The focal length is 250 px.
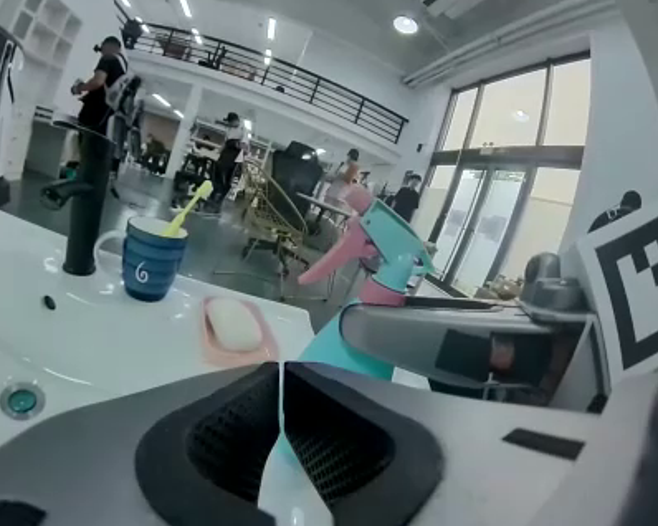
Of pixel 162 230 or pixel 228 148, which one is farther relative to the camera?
pixel 228 148

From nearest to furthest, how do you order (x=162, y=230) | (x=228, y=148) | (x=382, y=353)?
(x=382, y=353), (x=162, y=230), (x=228, y=148)

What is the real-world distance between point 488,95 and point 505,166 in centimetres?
166.0

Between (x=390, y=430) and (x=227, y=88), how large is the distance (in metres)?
5.770

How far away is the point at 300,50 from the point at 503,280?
218.24 inches

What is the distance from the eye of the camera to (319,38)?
4.073 meters

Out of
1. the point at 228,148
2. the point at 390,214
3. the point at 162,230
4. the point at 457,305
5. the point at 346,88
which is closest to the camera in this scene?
the point at 390,214

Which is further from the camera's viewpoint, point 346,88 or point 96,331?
point 346,88

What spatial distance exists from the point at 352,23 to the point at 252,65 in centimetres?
227.4

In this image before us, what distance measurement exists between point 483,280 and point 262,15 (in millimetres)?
6157

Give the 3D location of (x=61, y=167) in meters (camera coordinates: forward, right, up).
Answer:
(1.583, -2.760, 0.969)

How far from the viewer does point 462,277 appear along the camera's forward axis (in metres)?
4.038

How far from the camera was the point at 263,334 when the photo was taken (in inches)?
11.23

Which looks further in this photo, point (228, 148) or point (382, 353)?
point (228, 148)

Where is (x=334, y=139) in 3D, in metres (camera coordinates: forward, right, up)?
(5.168, 0.195, 2.713)

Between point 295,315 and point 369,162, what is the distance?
5.889 m

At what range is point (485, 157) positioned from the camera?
12.992 feet

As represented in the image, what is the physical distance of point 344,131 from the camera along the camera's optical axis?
16.761ft

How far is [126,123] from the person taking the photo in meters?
1.802

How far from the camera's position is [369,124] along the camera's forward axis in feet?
17.336

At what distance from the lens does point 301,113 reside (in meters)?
4.726

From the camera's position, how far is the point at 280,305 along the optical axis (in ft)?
1.279

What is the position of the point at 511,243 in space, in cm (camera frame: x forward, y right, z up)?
(337.6, 268.3, 22.9)
